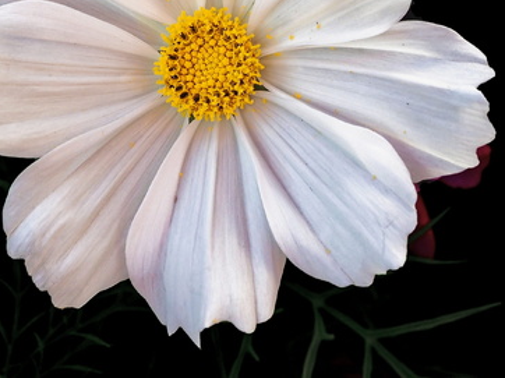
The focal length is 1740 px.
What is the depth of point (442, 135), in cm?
22.4
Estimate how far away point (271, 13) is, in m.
0.238
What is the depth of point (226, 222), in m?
0.238
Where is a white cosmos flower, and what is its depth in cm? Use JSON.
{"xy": [205, 66], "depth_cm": 23.7}
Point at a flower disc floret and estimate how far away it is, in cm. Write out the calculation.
Pixel: (208, 64)
Edge pixels: (208, 119), (211, 9)
Apparent size = sqrt((211 - 208)**2 + (119 - 9)**2) = 110 px
Real size ~ 1.5 cm
Depth = focal length * real size / apparent size = 1740 * 1.5 / 110 = 23.7 cm
